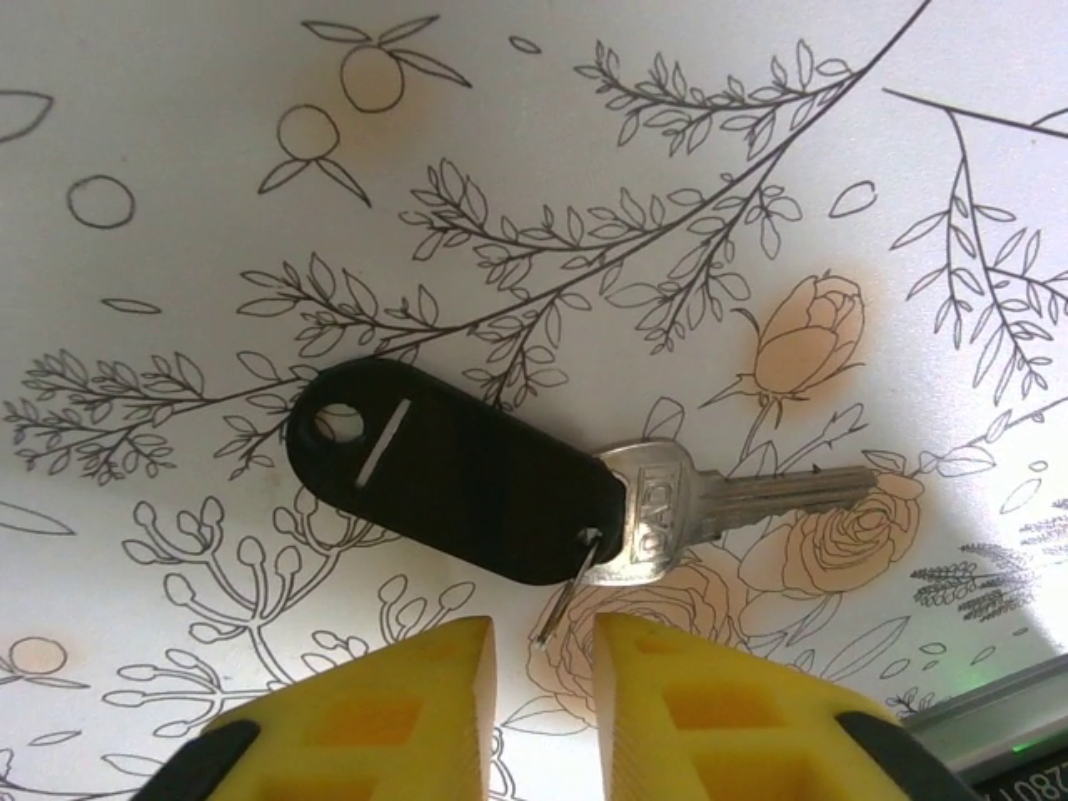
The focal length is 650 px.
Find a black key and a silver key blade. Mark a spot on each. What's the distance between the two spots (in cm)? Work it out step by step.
Black key: pixel (446, 471), depth ≈ 8.7 cm
Silver key blade: pixel (731, 501), depth ≈ 10.2 cm
Difference across the image ≈ 4.3 cm
Depth difference = 10.2 − 8.7 = 1.5 cm
Straight-line distance = √(difference across the image² + depth difference²) = √(4.3² + 1.5²) = 4.6 cm
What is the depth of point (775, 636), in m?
0.12
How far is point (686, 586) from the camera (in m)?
0.11
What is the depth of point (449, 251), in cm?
7.8
